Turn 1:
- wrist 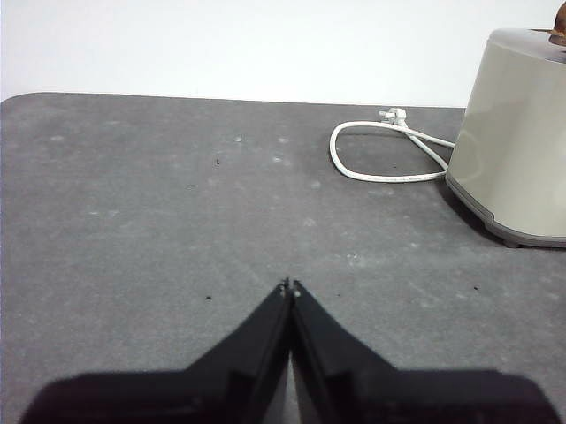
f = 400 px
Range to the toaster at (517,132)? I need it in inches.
13.9 inches
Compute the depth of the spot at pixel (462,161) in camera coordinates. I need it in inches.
17.1 inches
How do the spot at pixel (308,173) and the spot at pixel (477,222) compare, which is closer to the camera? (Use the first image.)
The spot at pixel (477,222)
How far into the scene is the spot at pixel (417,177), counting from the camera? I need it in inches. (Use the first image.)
19.9 inches
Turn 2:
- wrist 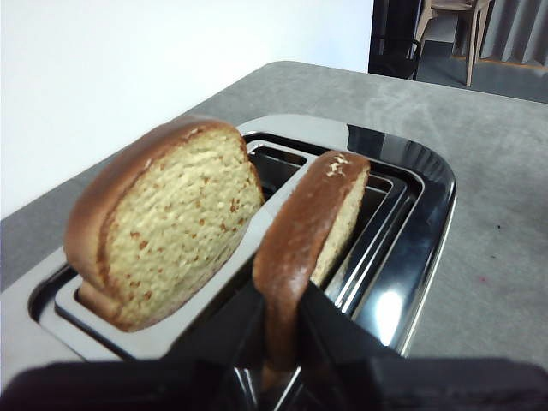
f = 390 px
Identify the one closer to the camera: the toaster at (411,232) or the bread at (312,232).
The bread
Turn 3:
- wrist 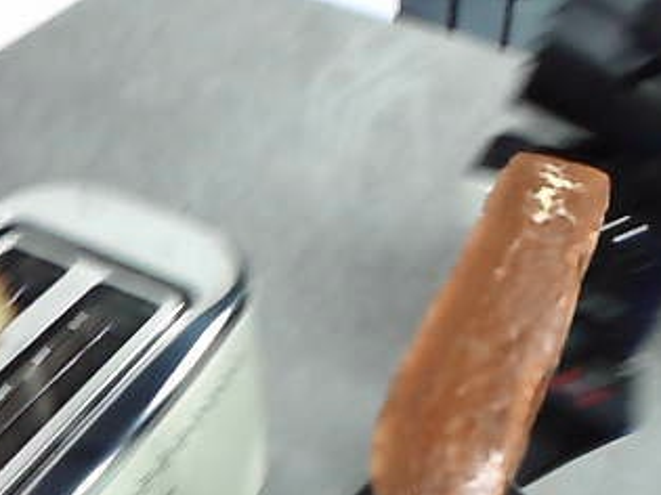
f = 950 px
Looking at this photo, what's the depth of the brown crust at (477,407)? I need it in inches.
4.2 inches
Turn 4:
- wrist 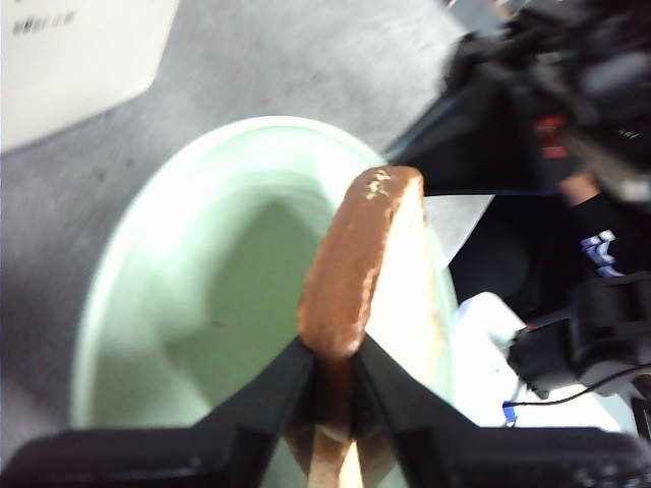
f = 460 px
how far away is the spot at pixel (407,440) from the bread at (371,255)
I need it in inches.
2.0 inches
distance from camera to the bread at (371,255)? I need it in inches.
4.5 inches
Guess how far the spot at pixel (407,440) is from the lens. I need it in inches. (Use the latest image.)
2.8 inches
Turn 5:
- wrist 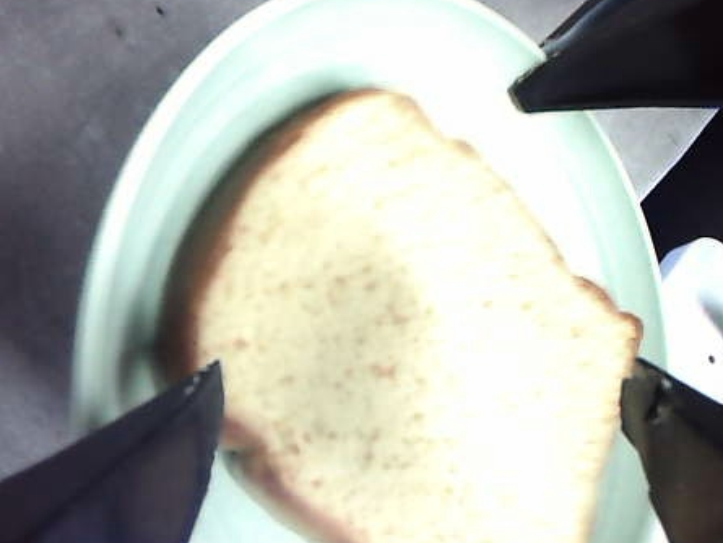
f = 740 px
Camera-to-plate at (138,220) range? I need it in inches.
5.7 inches
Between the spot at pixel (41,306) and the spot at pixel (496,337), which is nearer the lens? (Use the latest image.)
The spot at pixel (496,337)
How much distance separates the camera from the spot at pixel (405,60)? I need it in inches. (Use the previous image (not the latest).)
24.7 inches
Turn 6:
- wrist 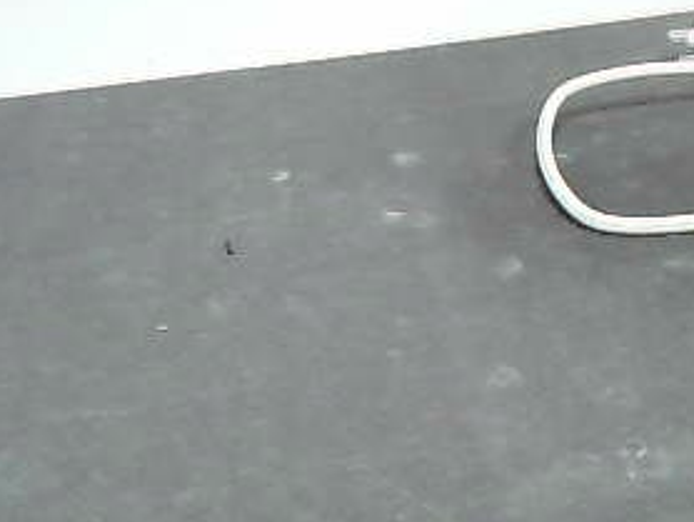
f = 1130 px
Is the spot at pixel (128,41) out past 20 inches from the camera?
Yes
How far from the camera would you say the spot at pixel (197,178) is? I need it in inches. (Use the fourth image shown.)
8.2 inches
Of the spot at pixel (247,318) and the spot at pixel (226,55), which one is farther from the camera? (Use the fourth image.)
The spot at pixel (226,55)
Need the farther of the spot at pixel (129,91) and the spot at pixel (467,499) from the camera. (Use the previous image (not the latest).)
The spot at pixel (129,91)
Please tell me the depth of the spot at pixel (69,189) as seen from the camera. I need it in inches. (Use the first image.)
16.8 inches
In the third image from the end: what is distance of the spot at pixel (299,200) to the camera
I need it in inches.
9.1 inches
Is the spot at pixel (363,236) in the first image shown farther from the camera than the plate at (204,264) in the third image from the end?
Yes
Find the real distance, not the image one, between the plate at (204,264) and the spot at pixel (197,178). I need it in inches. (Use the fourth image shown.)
1.6 inches
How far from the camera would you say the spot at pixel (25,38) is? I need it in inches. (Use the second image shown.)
18.0 inches
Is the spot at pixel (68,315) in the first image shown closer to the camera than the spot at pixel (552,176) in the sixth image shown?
Yes
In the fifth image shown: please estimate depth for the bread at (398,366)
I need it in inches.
6.5 inches
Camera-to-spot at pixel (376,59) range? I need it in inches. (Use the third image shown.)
38.5 inches
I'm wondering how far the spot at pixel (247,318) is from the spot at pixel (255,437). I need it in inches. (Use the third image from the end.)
6.1 inches
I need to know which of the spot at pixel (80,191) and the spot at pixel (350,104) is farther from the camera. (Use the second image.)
The spot at pixel (350,104)
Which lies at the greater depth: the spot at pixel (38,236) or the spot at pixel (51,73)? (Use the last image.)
The spot at pixel (51,73)
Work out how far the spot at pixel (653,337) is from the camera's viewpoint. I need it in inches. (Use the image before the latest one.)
9.0 inches
